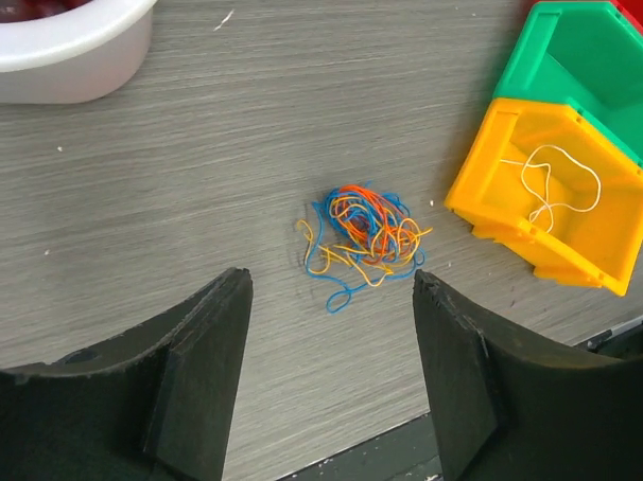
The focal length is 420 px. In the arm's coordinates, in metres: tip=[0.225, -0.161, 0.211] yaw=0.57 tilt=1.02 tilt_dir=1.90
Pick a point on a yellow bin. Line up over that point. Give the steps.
Yellow bin: pixel (590, 248)
Spot straight below the gripper: (245, 274)
Gap right in the image ≈ 0.335 m
Gap up in the image ≈ 0.024 m
Image right, in the arm's axes = (cos(yaw), sin(yaw)) = (cos(0.57), sin(0.57)) = (0.842, 0.540)
Image up, in the arm's axes = (-sin(yaw), cos(yaw)) = (-0.540, 0.842)
Move = gap right · image right + gap up · image up = 0.335 · (0.842, 0.540) + 0.024 · (-0.540, 0.842) = (0.269, 0.201) m
New position = tip + move = (0.225, -0.161) + (0.269, 0.201) = (0.494, 0.040) m
Distance to move = √(0.269² + 0.201²) = 0.336 m
Lined up before moving (within 0.02 m)? 0.336 ≥ 0.02, so no
